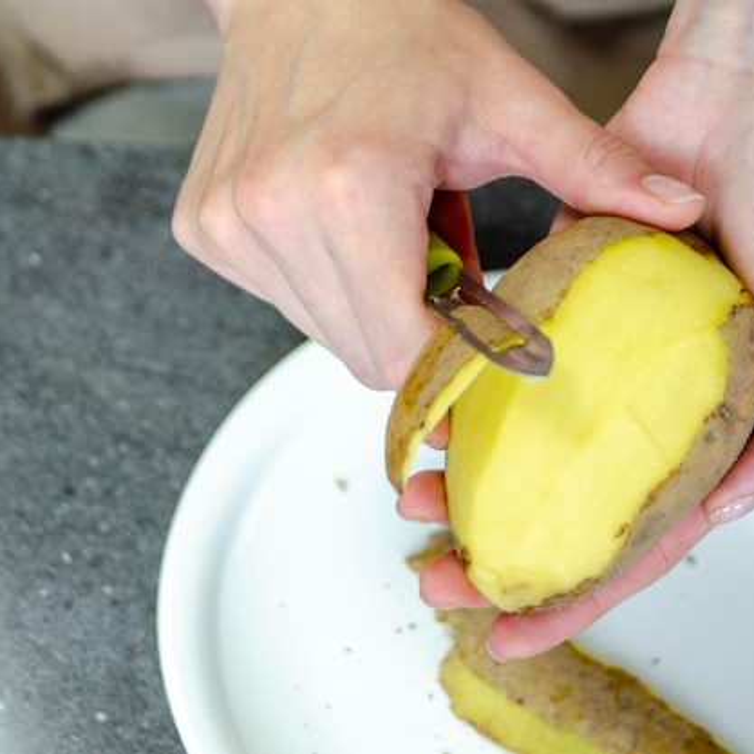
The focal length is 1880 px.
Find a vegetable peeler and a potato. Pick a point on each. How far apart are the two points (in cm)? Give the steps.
Vegetable peeler: pixel (474, 329), depth ≈ 50.3 cm
Potato: pixel (590, 409), depth ≈ 51.2 cm
Gap across the image ≈ 3.8 cm
Depth gap = 51.2 − 50.3 = 0.9 cm
Total distance = √(gap across the image² + depth gap²) = √(3.8² + 0.9²) = 3.9 cm
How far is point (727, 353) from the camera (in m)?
0.527
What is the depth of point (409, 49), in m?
0.552
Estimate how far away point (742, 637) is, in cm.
59.0
